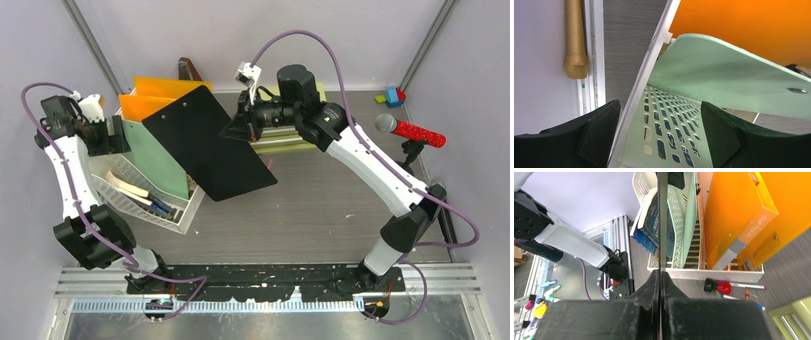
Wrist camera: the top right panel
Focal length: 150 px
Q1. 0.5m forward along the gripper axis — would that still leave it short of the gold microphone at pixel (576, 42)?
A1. No

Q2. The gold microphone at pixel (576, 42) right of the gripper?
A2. No

